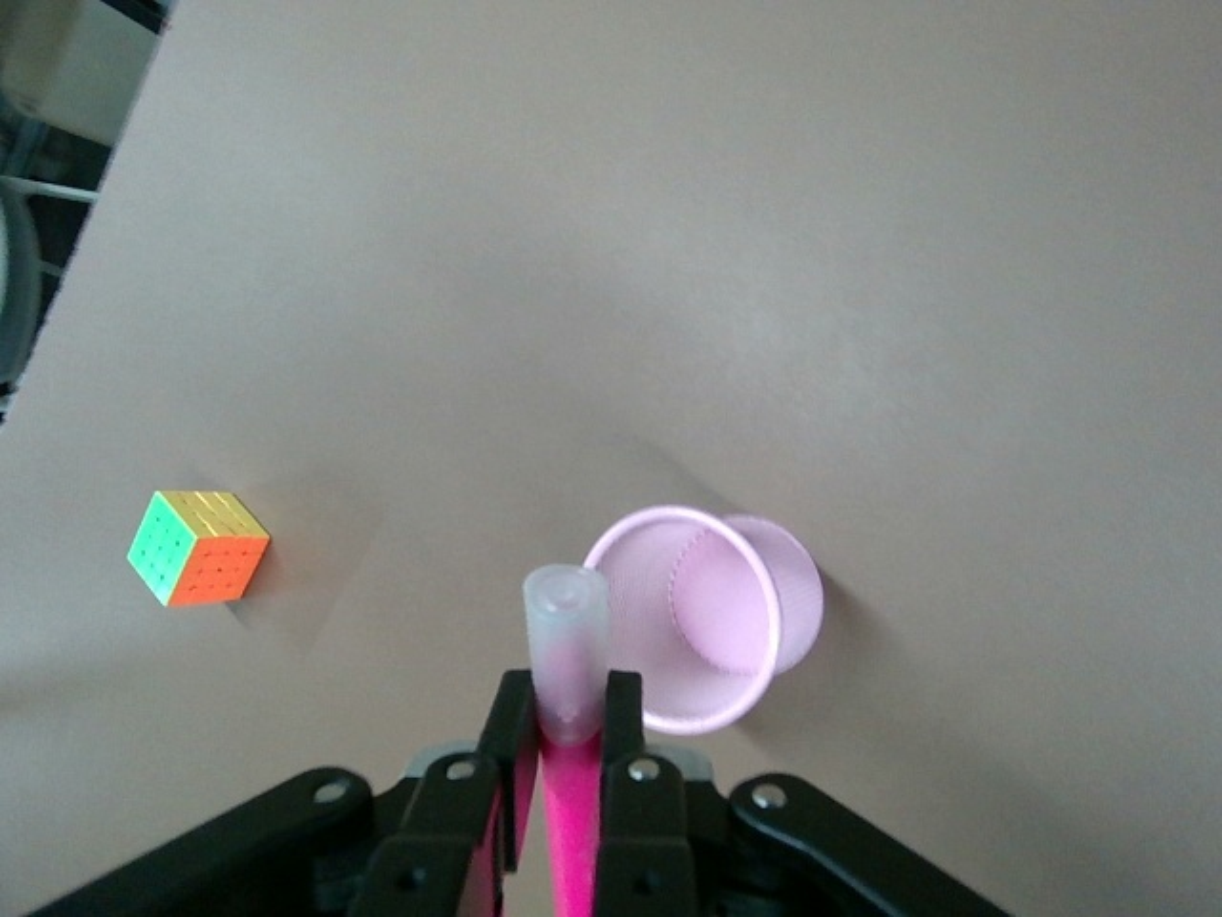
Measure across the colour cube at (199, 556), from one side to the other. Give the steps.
Physical size ≈ 8.0 cm
Edges: (199, 491), (199, 602)
Size in pixels = 602 - 491 = 111 px
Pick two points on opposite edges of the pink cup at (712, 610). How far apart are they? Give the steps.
Physical size ≈ 8.2 cm
Edges: (685, 506), (740, 715)
Size in pixels = sqrt((740 - 685)^2 + (715 - 506)^2) = 216 px
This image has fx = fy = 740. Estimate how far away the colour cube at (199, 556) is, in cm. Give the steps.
Depth = focal length * physical size / size in pixels = 740 * 8.0 / 111 = 53.3 cm
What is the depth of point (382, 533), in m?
0.49
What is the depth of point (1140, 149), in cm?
30.7
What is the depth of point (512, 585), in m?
0.44
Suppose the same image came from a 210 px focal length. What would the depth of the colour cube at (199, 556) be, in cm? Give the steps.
Depth = focal length * physical size / size in pixels = 210 * 8.0 / 111 = 15.1 cm
